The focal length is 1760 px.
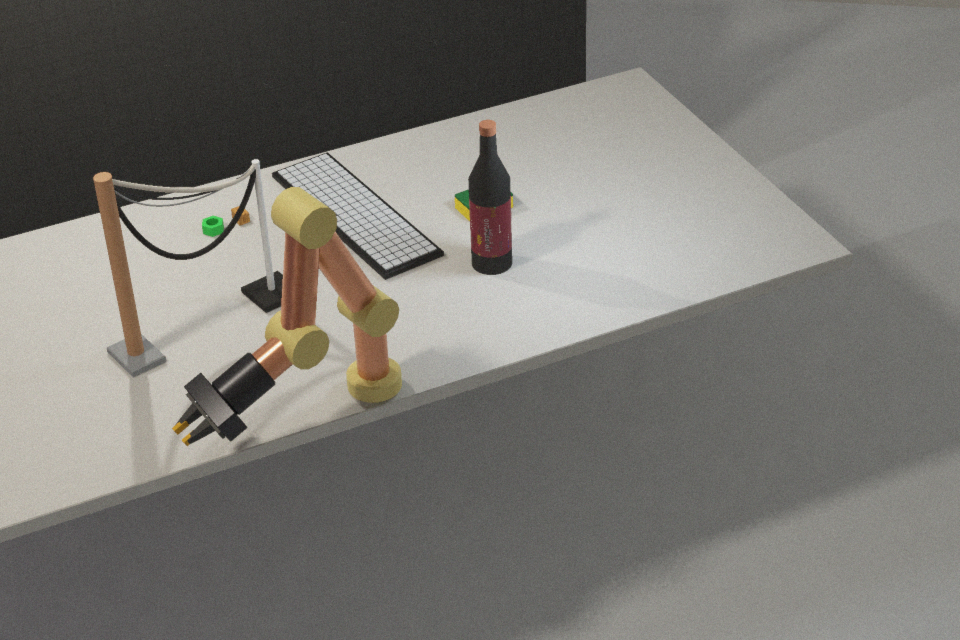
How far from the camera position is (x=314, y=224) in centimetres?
267.3

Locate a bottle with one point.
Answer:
(490, 207)

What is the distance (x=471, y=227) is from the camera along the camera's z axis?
126.29 inches

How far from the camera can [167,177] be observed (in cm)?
379.6

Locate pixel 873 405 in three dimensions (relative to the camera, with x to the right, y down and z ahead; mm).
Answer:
(871, 189, 3888)

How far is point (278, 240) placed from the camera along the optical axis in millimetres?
3354

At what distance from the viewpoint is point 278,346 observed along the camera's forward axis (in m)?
2.750

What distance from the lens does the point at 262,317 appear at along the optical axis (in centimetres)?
316.2

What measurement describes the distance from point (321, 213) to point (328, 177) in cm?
83.3

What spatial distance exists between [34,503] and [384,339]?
2.036 ft

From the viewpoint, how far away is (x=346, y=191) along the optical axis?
136.10 inches

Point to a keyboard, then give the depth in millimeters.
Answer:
(362, 216), 3380 millimeters

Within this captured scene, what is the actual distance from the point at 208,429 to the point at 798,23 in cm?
309.7

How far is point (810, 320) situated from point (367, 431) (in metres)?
1.088

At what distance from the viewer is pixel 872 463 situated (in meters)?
3.738

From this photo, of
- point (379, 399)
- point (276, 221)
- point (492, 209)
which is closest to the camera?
point (276, 221)

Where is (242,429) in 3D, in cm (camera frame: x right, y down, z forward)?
(-37.2, 17.2, 275.3)

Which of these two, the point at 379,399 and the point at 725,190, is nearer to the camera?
the point at 379,399

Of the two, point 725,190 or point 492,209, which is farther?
point 725,190
